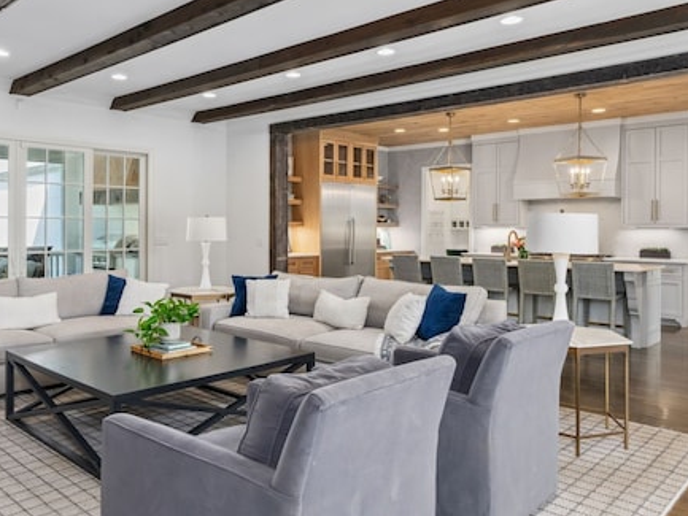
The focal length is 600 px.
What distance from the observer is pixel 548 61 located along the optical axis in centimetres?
502

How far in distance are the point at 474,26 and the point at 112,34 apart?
2.69m

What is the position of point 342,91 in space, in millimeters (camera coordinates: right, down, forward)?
(-24, -1674, 5970)

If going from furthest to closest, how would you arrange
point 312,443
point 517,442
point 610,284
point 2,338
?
point 610,284, point 2,338, point 517,442, point 312,443

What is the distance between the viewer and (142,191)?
7.31m

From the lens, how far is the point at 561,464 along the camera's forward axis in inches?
132

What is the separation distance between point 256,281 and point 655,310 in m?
4.28

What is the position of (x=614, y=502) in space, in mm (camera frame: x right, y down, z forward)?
(1219, 1111, 2918)

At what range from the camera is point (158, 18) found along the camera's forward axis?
399 cm

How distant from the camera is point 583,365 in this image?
574 cm

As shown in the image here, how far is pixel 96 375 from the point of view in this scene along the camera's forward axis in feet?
10.4

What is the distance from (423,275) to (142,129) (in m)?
3.90

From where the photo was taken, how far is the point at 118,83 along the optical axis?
19.4 feet

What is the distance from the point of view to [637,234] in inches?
338

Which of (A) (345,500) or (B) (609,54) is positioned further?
(B) (609,54)

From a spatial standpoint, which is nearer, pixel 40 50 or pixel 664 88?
pixel 40 50

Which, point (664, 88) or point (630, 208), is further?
point (630, 208)

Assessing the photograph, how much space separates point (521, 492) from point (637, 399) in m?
2.42

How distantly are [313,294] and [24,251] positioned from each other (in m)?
3.34

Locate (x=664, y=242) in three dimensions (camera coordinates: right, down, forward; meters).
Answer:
(4.22, -0.23, 8.39)

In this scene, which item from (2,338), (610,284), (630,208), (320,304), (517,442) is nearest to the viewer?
(517,442)

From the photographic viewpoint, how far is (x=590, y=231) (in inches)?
139

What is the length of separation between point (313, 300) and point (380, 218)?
541cm
